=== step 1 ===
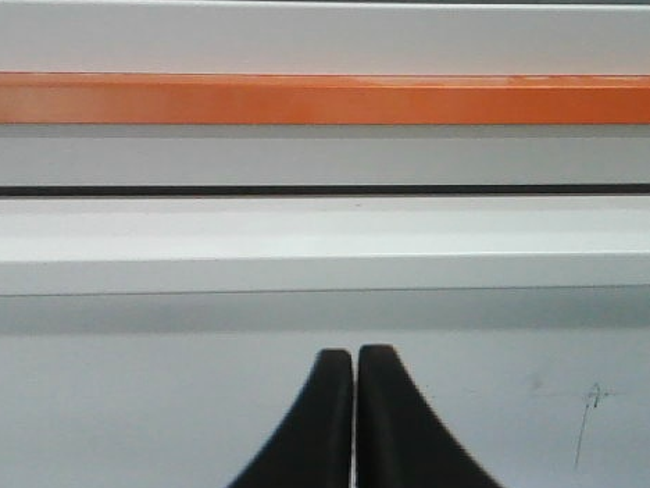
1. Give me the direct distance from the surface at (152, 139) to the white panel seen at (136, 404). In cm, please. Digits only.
14.2
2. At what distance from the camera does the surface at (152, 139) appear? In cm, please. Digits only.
36.5
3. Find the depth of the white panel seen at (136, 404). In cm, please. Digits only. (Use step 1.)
37.8
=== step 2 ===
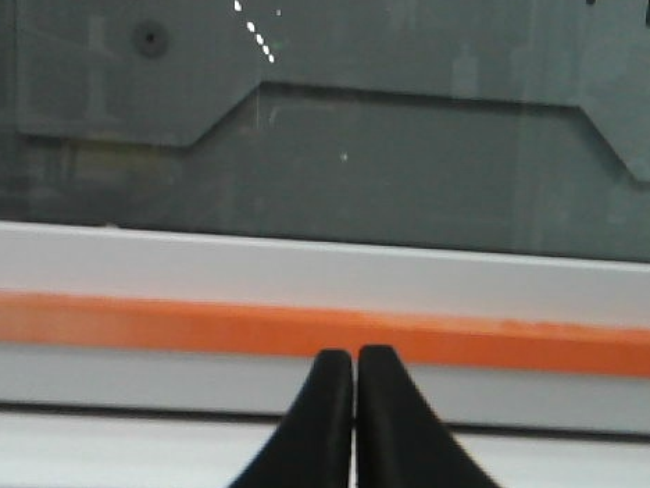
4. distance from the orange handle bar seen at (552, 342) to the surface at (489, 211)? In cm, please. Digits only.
75.7
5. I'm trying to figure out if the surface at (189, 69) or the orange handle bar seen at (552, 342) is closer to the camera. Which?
orange handle bar seen at (552, 342)
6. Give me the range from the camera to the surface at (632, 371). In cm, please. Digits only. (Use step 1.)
38.4
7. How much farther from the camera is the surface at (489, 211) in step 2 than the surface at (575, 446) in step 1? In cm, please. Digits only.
70.9
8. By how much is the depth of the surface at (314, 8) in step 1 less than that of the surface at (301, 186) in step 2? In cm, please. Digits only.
75.9
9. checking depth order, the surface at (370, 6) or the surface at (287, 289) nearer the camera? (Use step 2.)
surface at (287, 289)
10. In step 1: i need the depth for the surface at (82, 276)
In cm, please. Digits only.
33.6
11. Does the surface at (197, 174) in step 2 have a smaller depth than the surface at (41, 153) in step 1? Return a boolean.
false
